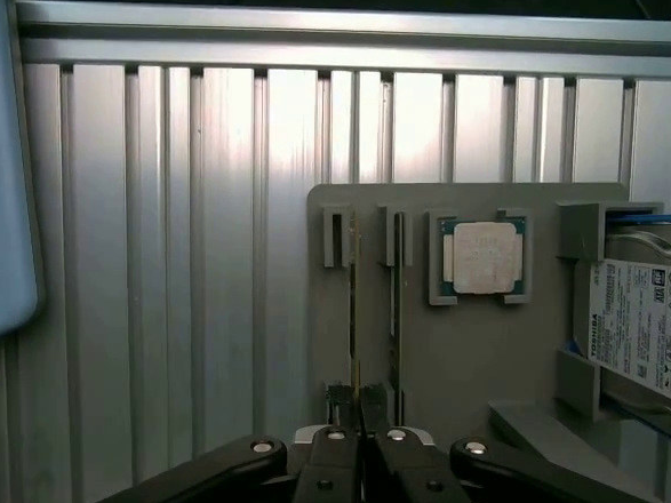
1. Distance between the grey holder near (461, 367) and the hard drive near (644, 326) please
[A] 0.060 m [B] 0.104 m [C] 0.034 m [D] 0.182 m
B
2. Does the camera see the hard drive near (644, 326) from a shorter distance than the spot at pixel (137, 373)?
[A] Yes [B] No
A
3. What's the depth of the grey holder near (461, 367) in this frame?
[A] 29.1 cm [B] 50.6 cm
A
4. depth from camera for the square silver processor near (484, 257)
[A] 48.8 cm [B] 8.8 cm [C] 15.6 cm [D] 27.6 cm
D
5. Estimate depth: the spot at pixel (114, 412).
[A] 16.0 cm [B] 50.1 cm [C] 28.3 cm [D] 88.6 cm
C
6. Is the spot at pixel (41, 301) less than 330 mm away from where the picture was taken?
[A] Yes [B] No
A
